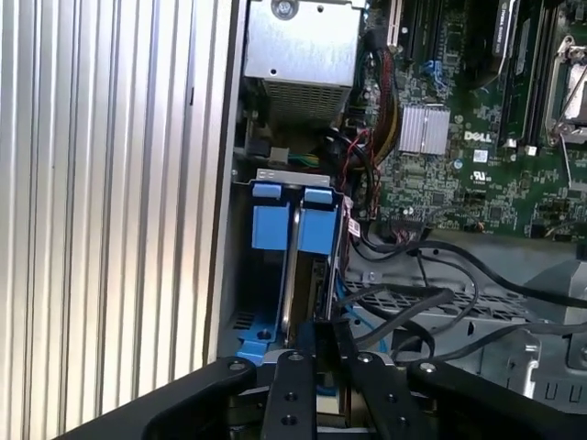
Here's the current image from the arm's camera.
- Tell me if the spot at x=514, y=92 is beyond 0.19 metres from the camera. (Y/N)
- Y.
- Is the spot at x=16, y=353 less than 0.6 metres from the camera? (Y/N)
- Y.
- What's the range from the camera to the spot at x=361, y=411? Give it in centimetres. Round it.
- 9 centimetres.
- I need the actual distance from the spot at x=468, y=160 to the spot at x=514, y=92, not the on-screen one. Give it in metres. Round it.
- 0.07 metres.
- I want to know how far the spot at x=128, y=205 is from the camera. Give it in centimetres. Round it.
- 37 centimetres.
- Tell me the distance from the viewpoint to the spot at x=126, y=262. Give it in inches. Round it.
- 15 inches.
